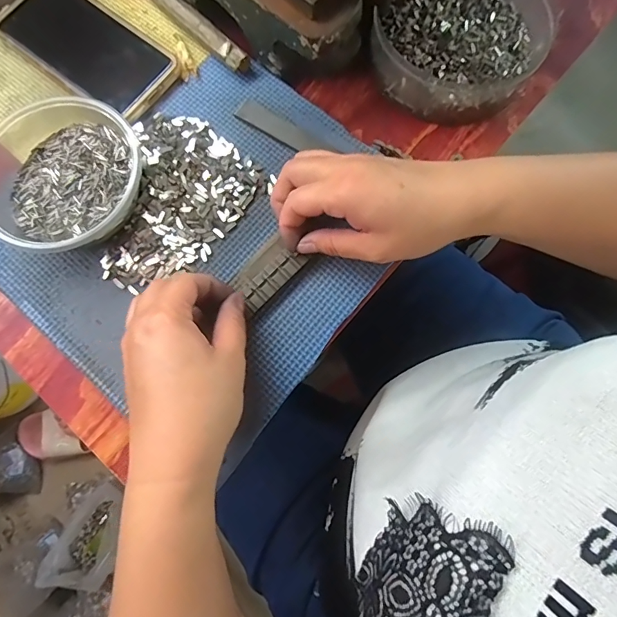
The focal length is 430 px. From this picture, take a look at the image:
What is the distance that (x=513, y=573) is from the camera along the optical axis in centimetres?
17.3

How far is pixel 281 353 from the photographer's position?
1.015 feet

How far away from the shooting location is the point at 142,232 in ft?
1.023

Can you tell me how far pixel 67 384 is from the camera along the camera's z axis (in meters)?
0.309

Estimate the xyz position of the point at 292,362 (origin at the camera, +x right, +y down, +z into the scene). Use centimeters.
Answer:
(-1.2, 3.8, 30.8)

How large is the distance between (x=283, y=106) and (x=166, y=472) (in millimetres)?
288

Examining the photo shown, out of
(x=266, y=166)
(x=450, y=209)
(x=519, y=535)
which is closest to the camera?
(x=519, y=535)

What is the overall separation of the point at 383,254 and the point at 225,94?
0.198 m

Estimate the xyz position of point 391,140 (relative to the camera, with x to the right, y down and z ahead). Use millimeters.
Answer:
(68, -140, 355)

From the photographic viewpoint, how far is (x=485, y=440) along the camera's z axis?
0.223 m

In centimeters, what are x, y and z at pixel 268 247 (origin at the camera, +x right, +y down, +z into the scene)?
(-3.1, -4.7, 32.3)

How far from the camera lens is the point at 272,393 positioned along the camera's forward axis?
11.96 inches

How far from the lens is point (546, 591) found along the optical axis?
166 millimetres

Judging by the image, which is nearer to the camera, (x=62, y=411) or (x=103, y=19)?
(x=62, y=411)

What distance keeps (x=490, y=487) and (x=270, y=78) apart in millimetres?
333

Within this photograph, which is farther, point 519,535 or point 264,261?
point 264,261

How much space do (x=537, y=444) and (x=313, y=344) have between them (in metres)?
0.152

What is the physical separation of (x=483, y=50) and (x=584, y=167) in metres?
0.142

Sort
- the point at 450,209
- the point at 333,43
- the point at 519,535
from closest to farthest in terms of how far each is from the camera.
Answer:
1. the point at 519,535
2. the point at 450,209
3. the point at 333,43

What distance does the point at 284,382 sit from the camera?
1.003 ft

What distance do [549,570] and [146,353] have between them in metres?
0.195

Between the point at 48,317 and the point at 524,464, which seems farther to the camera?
the point at 48,317

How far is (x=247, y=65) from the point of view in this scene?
0.346 m
